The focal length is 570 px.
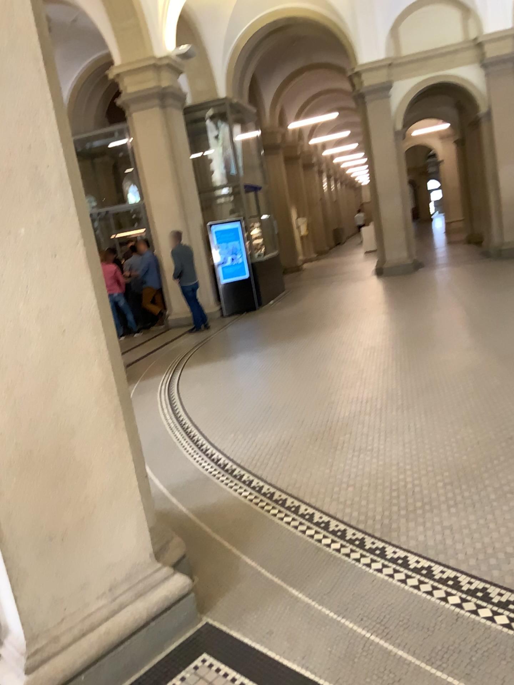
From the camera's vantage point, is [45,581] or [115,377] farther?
[115,377]

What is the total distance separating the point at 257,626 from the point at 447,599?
723 millimetres

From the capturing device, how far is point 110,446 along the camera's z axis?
2.10 meters

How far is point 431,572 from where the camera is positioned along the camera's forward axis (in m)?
2.31

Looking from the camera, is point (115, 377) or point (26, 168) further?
point (115, 377)

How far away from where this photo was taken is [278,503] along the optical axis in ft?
10.3

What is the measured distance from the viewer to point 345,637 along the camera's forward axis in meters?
2.04

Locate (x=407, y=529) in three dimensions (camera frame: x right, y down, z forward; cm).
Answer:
(69, 88, 265)

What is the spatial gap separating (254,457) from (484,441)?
4.77ft

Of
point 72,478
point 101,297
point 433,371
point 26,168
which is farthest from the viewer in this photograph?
point 433,371

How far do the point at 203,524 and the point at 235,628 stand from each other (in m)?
0.90

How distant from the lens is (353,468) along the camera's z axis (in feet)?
11.2

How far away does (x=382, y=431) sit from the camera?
3904 millimetres

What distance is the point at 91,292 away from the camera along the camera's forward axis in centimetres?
205

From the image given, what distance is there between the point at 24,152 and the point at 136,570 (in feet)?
5.12

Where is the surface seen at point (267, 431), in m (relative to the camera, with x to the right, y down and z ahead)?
(0.07, 0.68, 4.30)

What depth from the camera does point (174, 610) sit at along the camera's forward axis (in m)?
2.22

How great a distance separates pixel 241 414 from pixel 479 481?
2197mm

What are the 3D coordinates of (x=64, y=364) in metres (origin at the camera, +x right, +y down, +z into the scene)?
(-0.67, 0.08, 1.97)

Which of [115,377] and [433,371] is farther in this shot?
[433,371]

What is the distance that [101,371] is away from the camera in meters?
2.09

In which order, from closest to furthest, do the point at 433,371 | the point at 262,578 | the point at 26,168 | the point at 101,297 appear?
the point at 26,168 < the point at 101,297 < the point at 262,578 < the point at 433,371

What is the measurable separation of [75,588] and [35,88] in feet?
5.62
